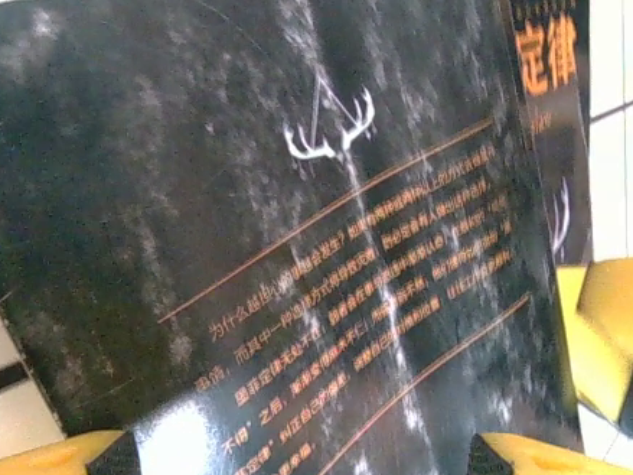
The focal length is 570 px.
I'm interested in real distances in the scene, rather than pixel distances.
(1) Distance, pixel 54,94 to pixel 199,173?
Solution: 2.7 cm.
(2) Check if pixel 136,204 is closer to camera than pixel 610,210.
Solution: Yes.
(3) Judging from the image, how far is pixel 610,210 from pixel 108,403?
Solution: 31.0 cm.
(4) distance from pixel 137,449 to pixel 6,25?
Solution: 6.8 cm.
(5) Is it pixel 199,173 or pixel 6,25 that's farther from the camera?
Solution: Pixel 199,173.
